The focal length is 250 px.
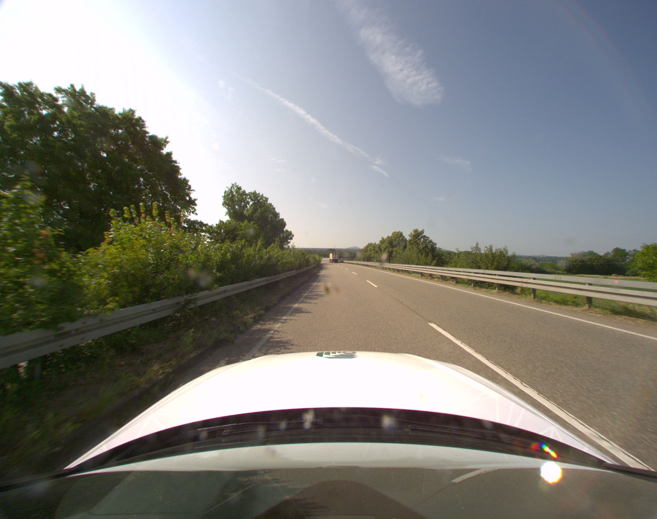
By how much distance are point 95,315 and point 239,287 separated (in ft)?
16.1

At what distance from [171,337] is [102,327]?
1.24 meters

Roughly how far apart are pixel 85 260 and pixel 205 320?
2691mm

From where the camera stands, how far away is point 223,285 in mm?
7097

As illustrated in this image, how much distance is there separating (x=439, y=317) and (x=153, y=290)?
21.0 ft

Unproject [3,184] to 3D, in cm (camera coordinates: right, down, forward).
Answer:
(-1999, -438, 1490)

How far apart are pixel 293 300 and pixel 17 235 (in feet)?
24.1

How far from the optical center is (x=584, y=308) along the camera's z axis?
23.9ft

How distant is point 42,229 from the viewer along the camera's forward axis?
2.76m

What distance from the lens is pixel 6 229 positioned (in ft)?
8.49

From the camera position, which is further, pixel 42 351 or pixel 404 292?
pixel 404 292

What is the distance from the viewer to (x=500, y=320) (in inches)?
230

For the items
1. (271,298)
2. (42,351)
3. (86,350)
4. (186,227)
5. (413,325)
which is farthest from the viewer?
(186,227)

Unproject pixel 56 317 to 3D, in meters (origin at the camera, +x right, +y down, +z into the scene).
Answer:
(-2.85, 0.61, 2.53)

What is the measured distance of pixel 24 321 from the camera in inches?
89.3

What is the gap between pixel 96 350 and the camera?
11.3 ft

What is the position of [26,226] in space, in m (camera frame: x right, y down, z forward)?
(-3.46, -0.35, 2.77)

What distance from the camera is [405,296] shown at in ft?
32.4

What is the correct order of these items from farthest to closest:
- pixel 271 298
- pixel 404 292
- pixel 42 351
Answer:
1. pixel 404 292
2. pixel 271 298
3. pixel 42 351

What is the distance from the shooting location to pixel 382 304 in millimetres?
8148

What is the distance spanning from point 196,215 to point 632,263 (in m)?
36.0

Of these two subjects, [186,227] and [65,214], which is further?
[186,227]

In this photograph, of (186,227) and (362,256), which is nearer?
(186,227)
